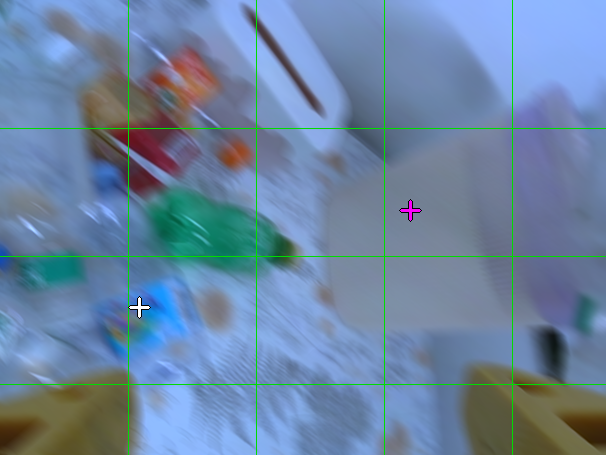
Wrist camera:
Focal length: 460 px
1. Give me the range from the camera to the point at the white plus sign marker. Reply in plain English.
The estimated depth of the point at the white plus sign marker from the camera is 0.30 meters.
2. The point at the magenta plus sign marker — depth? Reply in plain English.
Seen from the camera, the point at the magenta plus sign marker lies at a depth of 0.51 meters.
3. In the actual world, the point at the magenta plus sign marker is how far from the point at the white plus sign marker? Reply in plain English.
Between the point at the magenta plus sign marker and the point at the white plus sign marker, the distance is 0.32 meters.
